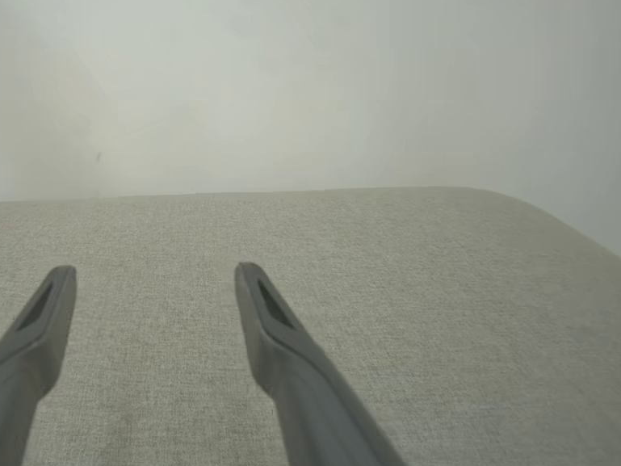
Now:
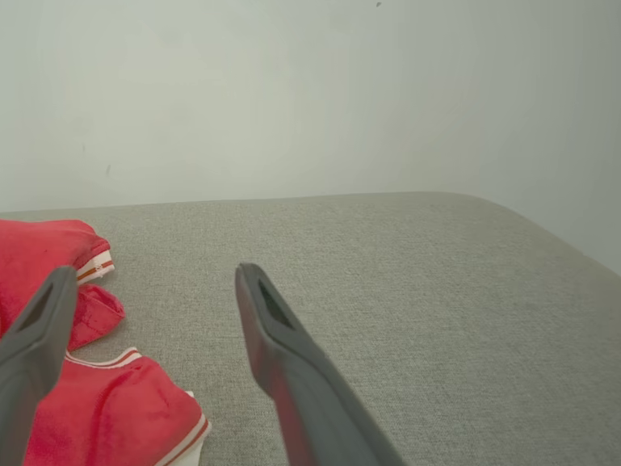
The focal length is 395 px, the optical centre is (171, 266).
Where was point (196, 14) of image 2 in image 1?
out of view
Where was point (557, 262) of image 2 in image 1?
[606, 275]
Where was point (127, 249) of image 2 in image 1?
[113, 251]
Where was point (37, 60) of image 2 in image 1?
[18, 33]
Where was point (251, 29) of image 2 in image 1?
[258, 1]
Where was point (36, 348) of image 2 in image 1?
on the gripper
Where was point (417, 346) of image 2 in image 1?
[461, 382]
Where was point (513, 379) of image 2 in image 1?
[579, 428]
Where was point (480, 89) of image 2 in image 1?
[506, 75]
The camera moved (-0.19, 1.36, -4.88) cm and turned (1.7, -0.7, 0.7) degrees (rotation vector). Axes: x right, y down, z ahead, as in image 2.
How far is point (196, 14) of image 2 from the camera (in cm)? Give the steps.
In image 1: out of view, so can't triangulate
Depth ≈ 51.2 cm
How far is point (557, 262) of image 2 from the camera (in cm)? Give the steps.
In image 1: (606, 275)
Lens distortion: too large to triangulate
Depth ≈ 31.9 cm
